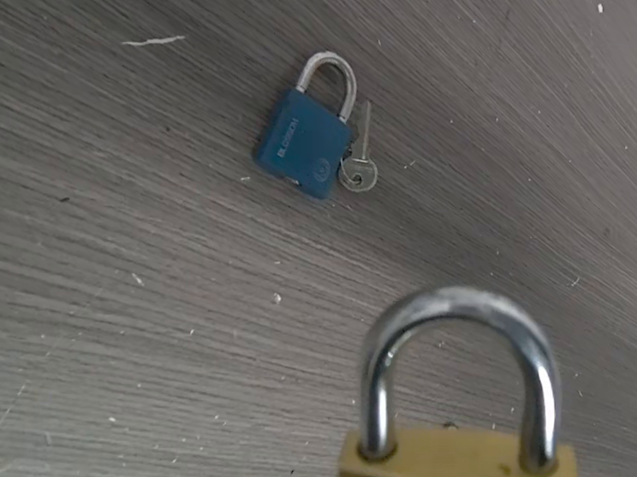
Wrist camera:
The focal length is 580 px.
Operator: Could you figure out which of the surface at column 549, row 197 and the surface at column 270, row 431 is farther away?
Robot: the surface at column 549, row 197
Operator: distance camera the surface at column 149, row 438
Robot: approximately 9.9 inches
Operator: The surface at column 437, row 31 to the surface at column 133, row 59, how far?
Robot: approximately 6.7 inches
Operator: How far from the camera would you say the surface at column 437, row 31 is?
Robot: approximately 12.7 inches
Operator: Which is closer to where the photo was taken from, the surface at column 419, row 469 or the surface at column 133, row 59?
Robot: the surface at column 419, row 469
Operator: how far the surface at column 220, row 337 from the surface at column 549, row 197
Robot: approximately 10.3 inches
